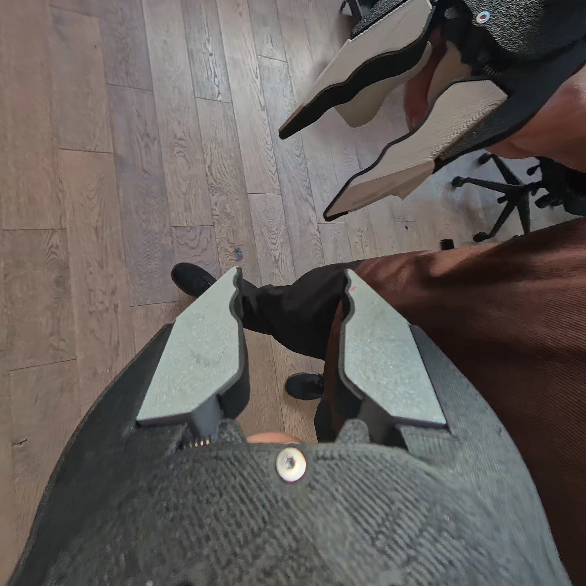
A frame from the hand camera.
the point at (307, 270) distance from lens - 45.8 in
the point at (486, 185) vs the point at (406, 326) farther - the point at (486, 185)
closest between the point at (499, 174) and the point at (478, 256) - the point at (478, 256)
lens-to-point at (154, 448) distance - 2.2 in
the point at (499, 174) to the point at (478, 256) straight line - 87.2 in
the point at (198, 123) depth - 42.6 in
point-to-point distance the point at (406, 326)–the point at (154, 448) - 3.3 in
